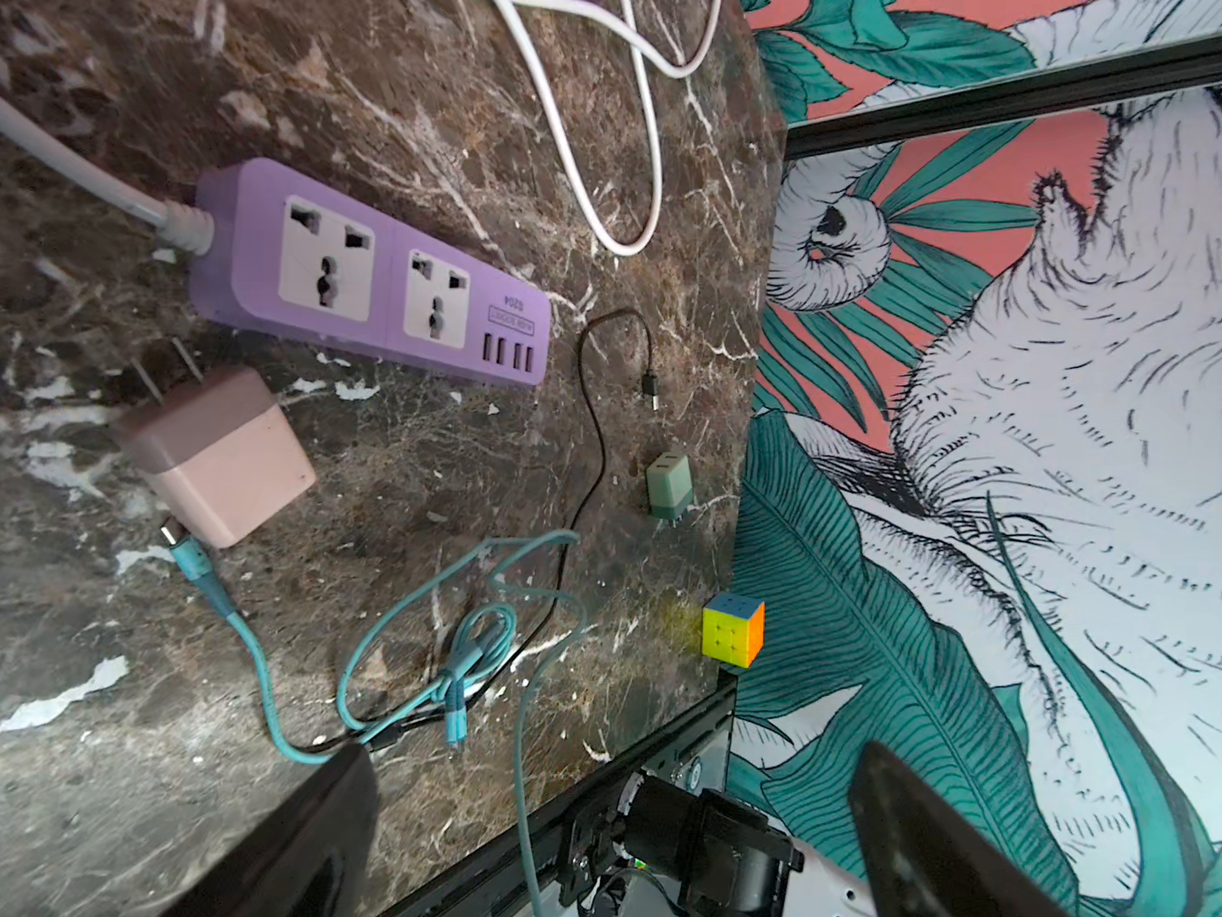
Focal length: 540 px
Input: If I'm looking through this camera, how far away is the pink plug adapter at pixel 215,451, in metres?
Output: I'd say 0.174 metres.
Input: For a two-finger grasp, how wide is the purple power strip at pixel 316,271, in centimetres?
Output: It's about 5.1 centimetres across.
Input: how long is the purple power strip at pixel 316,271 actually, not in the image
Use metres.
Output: It's 0.154 metres long.
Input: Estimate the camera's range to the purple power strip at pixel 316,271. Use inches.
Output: About 7.6 inches.
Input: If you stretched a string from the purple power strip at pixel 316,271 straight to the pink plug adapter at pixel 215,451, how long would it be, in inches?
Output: Straight line: 2.6 inches.
